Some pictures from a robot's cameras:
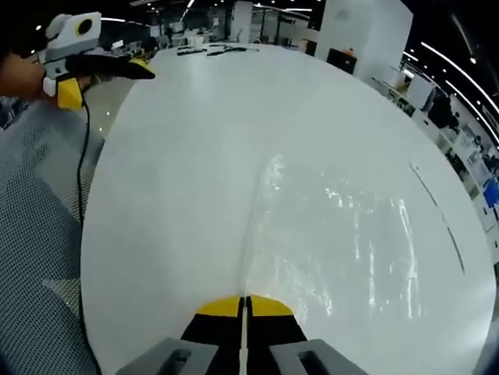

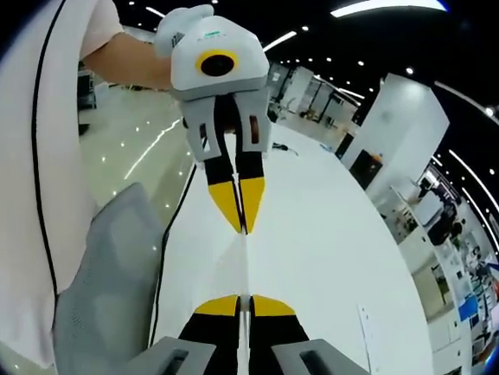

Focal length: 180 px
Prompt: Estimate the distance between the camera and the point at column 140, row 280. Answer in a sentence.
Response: The point at column 140, row 280 appears at a camera distance of 28.1 cm.

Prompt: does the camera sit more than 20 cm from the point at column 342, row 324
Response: Yep

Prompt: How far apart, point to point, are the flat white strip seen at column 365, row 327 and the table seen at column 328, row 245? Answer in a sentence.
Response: Between the flat white strip seen at column 365, row 327 and the table seen at column 328, row 245, the distance is 33.0 cm.

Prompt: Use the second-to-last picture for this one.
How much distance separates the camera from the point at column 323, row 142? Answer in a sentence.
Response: The distance from the camera to the point at column 323, row 142 is 26.6 cm.

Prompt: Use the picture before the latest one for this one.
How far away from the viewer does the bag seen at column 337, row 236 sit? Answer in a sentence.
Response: From the lens, the bag seen at column 337, row 236 is about 16.4 cm away.

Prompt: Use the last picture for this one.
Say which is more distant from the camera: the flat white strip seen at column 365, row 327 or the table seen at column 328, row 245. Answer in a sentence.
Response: Out of the flat white strip seen at column 365, row 327 and the table seen at column 328, row 245, the one further from the camera is the table.

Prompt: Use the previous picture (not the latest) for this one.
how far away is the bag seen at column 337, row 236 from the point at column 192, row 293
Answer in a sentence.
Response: The estimated distance from the bag seen at column 337, row 236 to the point at column 192, row 293 is 14.5 cm.

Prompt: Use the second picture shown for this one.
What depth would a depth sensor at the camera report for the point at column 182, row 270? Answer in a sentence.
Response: The picture puts the point at column 182, row 270 at a depth of 35.4 cm.

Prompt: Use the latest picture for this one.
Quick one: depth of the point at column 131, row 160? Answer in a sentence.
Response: The camera sees the point at column 131, row 160 at a depth of 200.2 cm.

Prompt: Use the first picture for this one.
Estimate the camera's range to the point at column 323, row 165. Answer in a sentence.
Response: The camera sees the point at column 323, row 165 at a depth of 22.9 cm.

